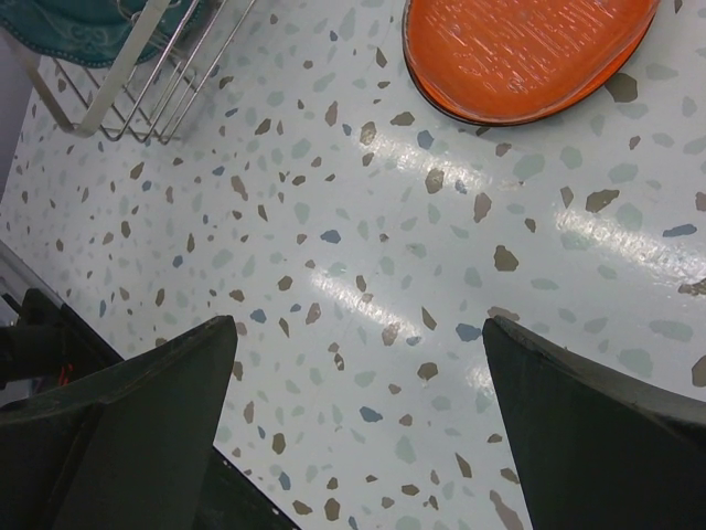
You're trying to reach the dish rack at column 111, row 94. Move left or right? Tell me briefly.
The answer is left.

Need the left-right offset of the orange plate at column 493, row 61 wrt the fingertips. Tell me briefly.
0.088m to the right, roughly.

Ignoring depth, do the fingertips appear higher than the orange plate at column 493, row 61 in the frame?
No.

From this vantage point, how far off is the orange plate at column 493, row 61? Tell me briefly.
It's about 0.285m away.

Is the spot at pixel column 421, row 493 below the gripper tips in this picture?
Yes.

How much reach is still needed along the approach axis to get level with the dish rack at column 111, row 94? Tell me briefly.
The dish rack at column 111, row 94: 0.235m.

